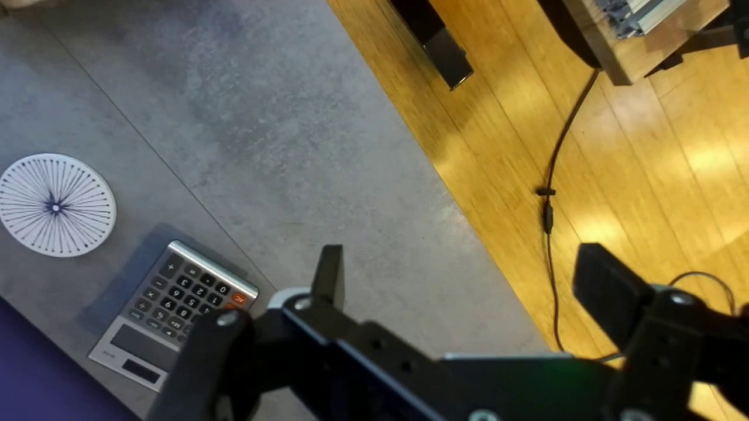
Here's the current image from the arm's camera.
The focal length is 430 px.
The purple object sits 444 mm from the camera.
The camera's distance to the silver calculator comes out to 432 mm.
